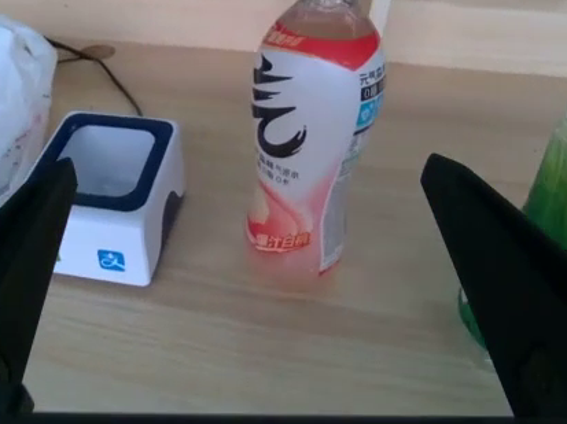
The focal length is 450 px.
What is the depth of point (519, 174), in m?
0.40
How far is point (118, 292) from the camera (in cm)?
30.5
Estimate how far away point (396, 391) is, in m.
0.26
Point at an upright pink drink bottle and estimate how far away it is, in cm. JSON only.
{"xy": [317, 121], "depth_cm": 20.8}
